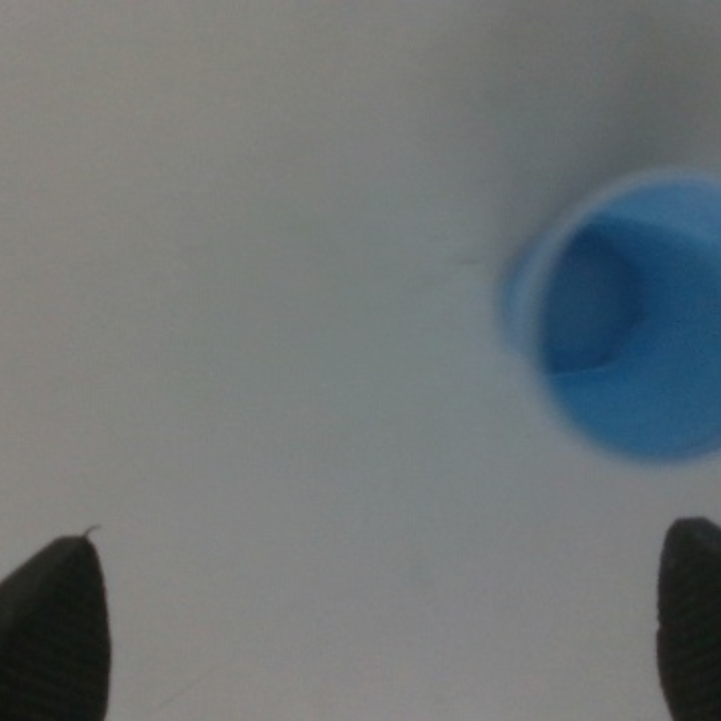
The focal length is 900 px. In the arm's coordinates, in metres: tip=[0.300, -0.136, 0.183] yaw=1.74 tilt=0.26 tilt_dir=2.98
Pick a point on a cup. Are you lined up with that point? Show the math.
Cup: at (665, 313)
Where the gripper would land: (328, 387)
Error right in the picture ~ 0.100 m
Error up in the picture ~ 0.019 m
Picture right, in the arm's axes = (cos(yaw), sin(yaw)) = (cos(1.74), sin(1.74)) = (-0.168, 0.986)
Picture up, in the arm's axes = (-sin(yaw), cos(yaw)) = (-0.986, -0.168)
Move = error right * picture right + error up * picture up = 0.100 * (-0.168, 0.986) + 0.019 * (-0.986, -0.168) = (-0.036, 0.095) m
New position = tip + move = (0.300, -0.136) + (-0.036, 0.095) = (0.264, -0.041) m
Length of the move = sqrt((-0.036)**2 + 0.095**2) = 0.102 m
Lined up (within 0.02 m)? 0.102 >= 0.02, so no
